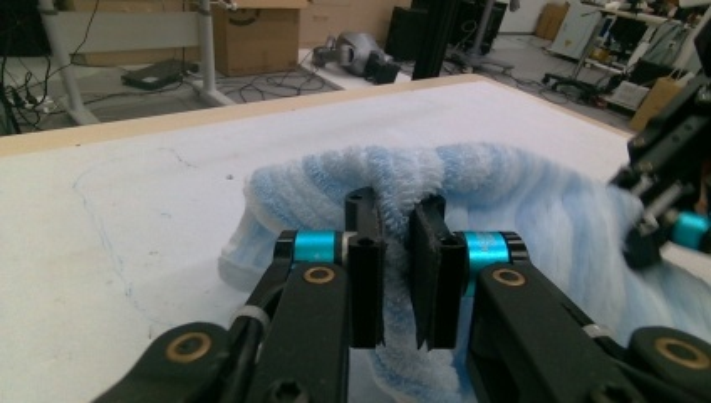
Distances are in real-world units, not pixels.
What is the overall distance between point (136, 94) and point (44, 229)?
1951mm

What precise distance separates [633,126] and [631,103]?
0.328 meters

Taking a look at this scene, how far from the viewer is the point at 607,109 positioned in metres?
2.903

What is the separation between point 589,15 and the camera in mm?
3365

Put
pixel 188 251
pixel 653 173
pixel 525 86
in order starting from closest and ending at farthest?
pixel 653 173 < pixel 188 251 < pixel 525 86

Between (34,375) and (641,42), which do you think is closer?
(34,375)

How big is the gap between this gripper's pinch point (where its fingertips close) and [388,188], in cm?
1.6

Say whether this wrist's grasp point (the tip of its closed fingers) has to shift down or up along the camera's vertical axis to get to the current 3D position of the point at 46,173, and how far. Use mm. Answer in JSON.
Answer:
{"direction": "up", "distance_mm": 27}

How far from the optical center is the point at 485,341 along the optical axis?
6.8 centimetres

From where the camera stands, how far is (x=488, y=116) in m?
0.492

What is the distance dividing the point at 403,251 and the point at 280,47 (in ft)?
8.211

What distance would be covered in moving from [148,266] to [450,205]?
0.561ft

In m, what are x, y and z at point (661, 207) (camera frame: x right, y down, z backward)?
(0.137, 0.003, -0.162)

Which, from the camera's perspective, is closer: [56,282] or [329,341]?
[329,341]

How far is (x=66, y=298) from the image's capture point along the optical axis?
177 millimetres

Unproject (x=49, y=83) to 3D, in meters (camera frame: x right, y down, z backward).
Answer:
(-1.417, -0.548, -1.671)

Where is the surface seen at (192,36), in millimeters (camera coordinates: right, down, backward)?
(-760, -767, -1679)

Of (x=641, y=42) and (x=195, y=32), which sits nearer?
(x=195, y=32)

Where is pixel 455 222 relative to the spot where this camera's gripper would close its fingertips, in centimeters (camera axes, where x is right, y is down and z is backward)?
(2.2, -0.1, -0.2)

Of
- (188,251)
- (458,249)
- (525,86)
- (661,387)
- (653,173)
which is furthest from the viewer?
(525,86)

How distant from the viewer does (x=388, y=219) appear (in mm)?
98

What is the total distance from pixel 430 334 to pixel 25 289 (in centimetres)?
20.3

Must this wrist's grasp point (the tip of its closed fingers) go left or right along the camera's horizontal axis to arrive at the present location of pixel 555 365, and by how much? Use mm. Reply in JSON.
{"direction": "right", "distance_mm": 18}

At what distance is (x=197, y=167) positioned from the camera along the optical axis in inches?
11.27

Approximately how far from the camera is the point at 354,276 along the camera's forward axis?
0.262 feet

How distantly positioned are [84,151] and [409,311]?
11.69 inches

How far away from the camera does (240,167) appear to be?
0.970ft
